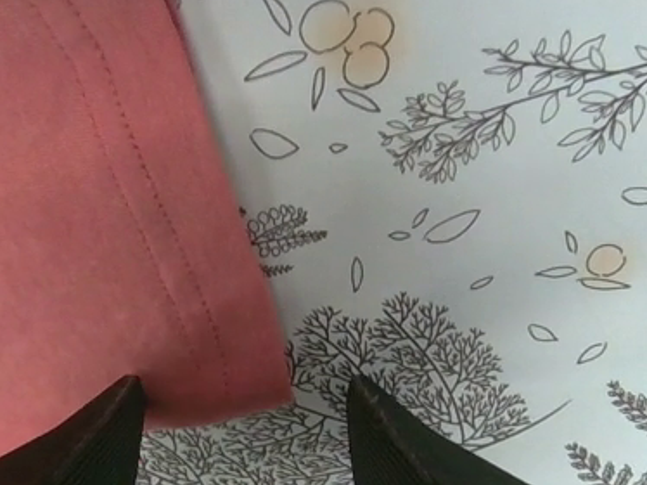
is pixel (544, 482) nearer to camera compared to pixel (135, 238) nope
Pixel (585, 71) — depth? 12.9 cm
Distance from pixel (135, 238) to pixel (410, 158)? 5.6 cm
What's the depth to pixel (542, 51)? 12.7 cm
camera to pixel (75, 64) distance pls 12.3 cm
